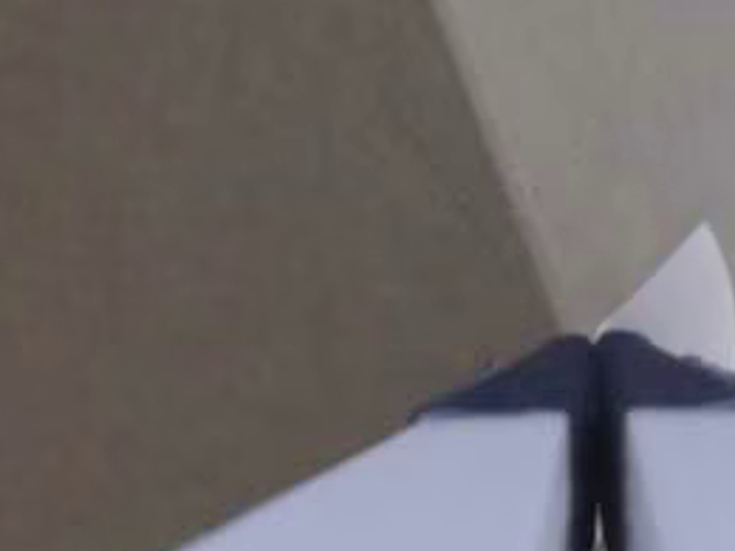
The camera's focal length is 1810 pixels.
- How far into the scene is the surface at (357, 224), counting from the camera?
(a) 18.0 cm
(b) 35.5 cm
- a
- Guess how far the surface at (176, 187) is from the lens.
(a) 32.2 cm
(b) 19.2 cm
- b
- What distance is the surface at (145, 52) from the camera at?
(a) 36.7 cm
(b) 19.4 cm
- b
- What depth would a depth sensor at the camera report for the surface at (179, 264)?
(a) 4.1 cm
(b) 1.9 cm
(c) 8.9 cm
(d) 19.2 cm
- d
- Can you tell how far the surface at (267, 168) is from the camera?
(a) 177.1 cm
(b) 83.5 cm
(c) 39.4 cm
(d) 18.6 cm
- d
